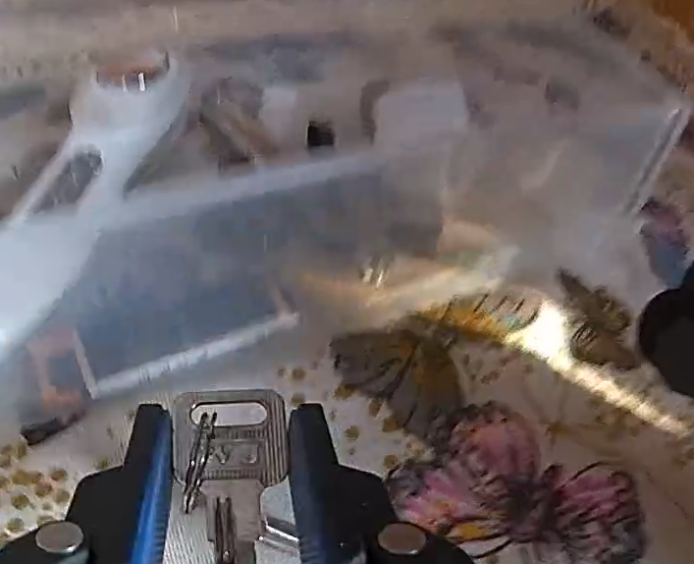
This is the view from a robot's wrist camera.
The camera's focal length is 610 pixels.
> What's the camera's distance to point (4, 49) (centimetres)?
23.6 cm
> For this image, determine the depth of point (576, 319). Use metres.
0.209 m
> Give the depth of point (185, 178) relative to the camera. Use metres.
0.225 m
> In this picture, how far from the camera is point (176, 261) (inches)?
5.0 in
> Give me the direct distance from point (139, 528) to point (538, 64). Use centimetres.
35.4 cm
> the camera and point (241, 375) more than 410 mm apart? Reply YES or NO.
NO
